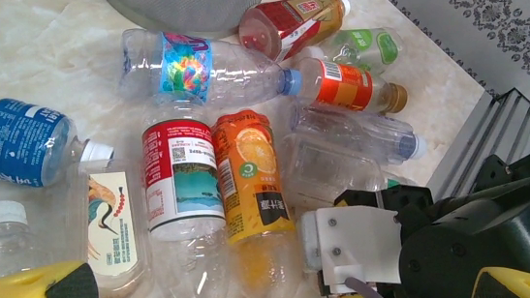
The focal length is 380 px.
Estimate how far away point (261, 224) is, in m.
0.318
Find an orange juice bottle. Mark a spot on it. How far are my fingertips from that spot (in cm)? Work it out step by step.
Where the fingertips would meet: pixel (284, 283), depth ≈ 9.4 cm
Orange juice bottle: pixel (263, 240), depth ≈ 31.7 cm
Forward = object depth - fingertip depth = 31.7 - 9.4 = 22.3 cm
Right of the fingertips ≈ -1.6 cm
Down from the fingertips ≈ 4.5 cm
Distance = √(forward² + right² + down²) = √(22.3² + (-1.6)² + 4.5²) = 22.8 cm
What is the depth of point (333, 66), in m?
0.449
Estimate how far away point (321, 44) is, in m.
0.503
